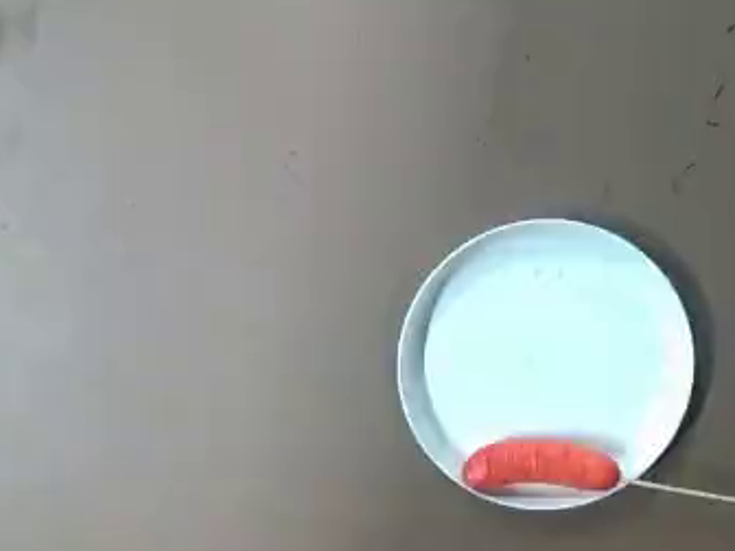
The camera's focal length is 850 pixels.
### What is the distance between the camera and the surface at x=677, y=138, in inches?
Depth: 20.4 inches.

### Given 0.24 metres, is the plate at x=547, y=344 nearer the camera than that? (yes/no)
No

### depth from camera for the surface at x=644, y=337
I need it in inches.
About 20.5 inches from the camera.

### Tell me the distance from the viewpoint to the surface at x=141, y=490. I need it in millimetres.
I'd estimate 572 millimetres.

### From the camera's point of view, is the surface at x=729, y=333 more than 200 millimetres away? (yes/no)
Yes

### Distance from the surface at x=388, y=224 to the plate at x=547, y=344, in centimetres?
About 12.6 centimetres.

